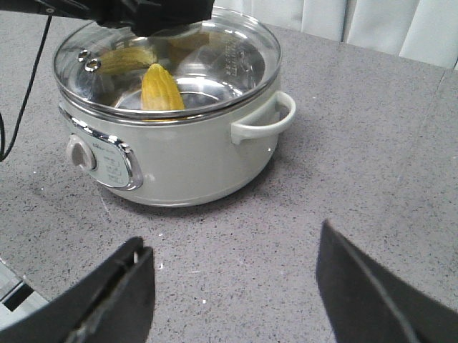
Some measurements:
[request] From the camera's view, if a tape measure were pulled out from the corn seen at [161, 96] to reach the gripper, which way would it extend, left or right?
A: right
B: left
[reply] A
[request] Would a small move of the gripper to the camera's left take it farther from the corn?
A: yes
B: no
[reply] B
